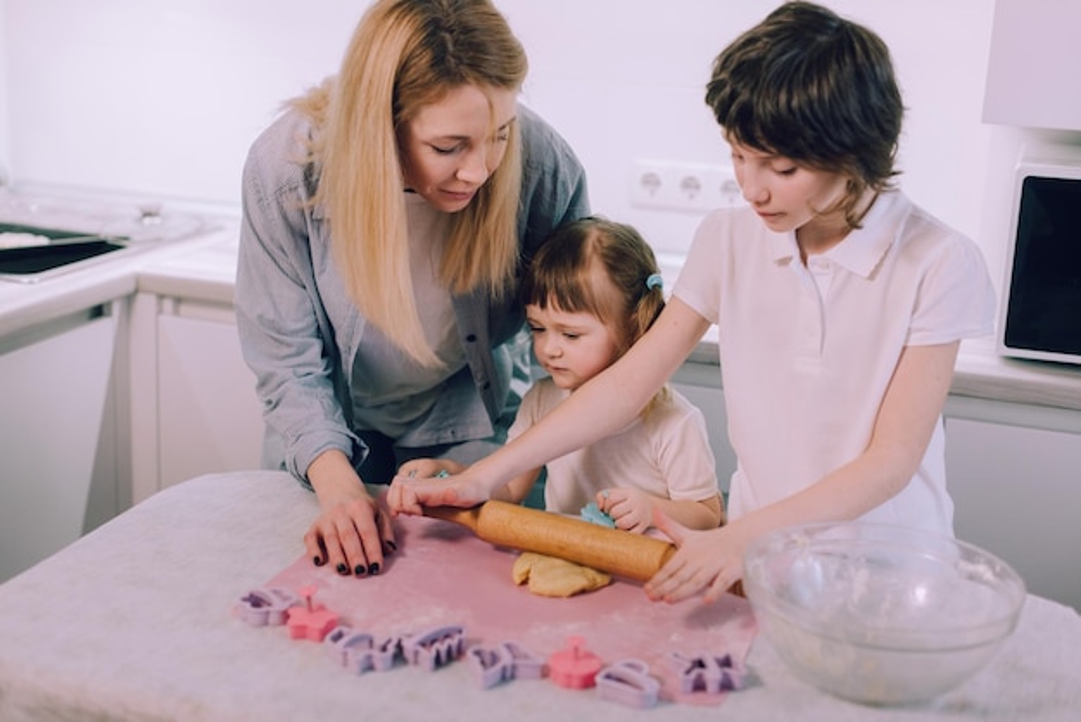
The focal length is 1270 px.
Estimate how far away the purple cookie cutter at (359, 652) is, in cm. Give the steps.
Edges: (324, 641), (402, 657)
Actual span parallel to the image plane ≈ 6.5 cm
Span in the image = sqrt((402 - 324)^2 + (657 - 641)^2) = 80 px
Distance = focal length * actual span / span in the image = 1270 * 6.5 / 80 = 103.2 cm
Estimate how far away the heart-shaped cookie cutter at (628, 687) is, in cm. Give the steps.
Edges: (595, 685), (660, 685)
Actual span parallel to the image plane ≈ 5.1 cm
Span in the image = 660 - 595 = 65 px
Distance = focal length * actual span / span in the image = 1270 * 5.1 / 65 = 99.6 cm
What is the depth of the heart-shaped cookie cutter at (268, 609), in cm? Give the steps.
Edges: (236, 604), (300, 602)
Actual span parallel to the image plane ≈ 5.6 cm
Span in the image = sqrt((300 - 236)^2 + (604 - 602)^2) = 64 px
Distance = focal length * actual span / span in the image = 1270 * 5.6 / 64 = 111.1 cm
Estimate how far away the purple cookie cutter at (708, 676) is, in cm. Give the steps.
Edges: (676, 673), (746, 674)
Actual span parallel to the image plane ≈ 5.6 cm
Span in the image = sqrt((746 - 676)^2 + (674 - 673)^2) = 70 px
Distance = focal length * actual span / span in the image = 1270 * 5.6 / 70 = 101.6 cm
